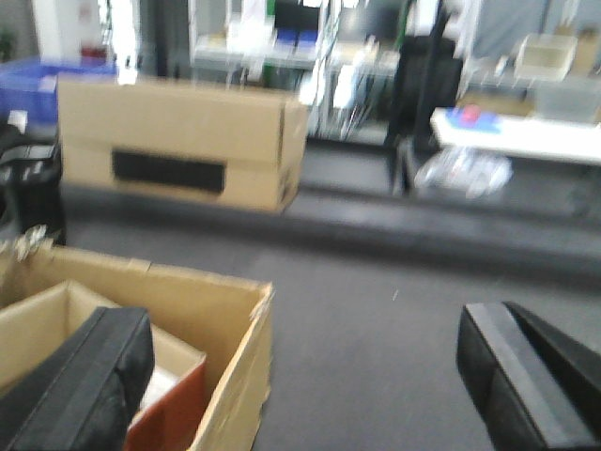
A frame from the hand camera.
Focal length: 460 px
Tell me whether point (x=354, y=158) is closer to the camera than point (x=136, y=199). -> No
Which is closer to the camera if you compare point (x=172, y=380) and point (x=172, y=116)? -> Point (x=172, y=380)
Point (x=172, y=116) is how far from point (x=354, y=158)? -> Roughly 1011 millimetres
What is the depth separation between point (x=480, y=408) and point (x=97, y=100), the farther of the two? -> Roughly 848 millimetres
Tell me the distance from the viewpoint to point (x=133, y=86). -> Roughly 905 millimetres
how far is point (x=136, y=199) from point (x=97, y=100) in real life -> Roughly 218 millimetres
